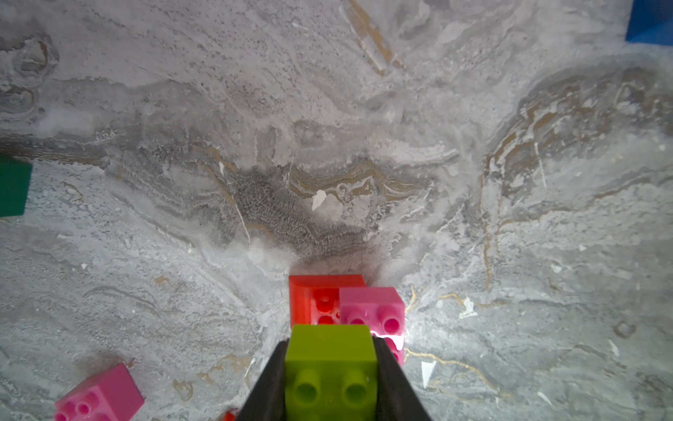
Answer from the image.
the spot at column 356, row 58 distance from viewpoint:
13 cm
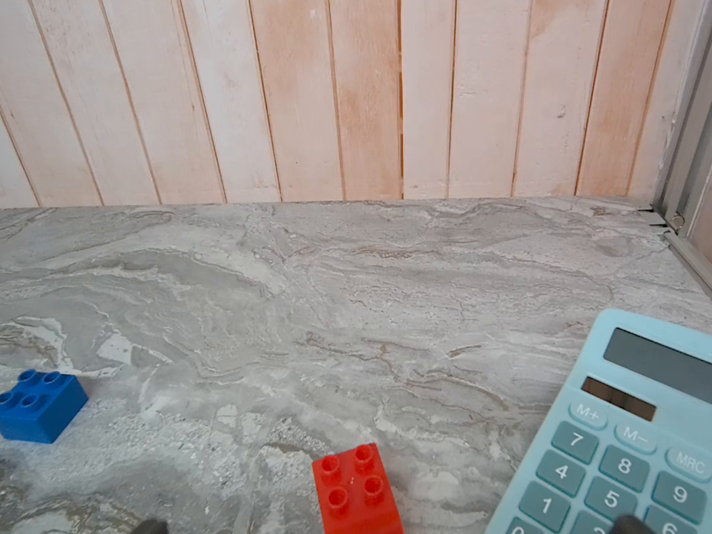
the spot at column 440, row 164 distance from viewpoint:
47 cm
